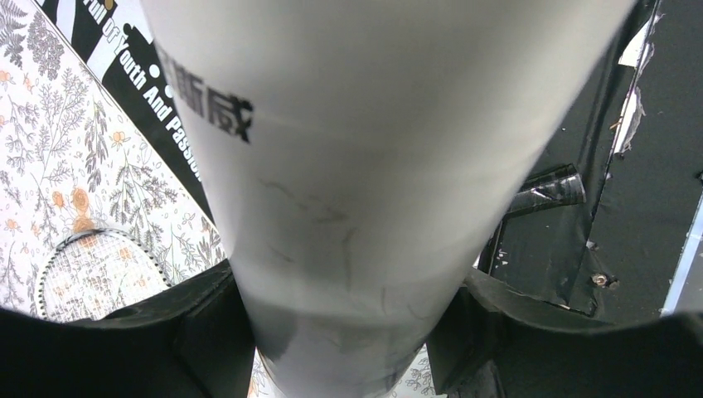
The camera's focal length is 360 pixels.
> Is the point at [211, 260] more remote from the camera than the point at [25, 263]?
no
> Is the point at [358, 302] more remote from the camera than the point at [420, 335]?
no
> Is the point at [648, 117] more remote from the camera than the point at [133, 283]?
no
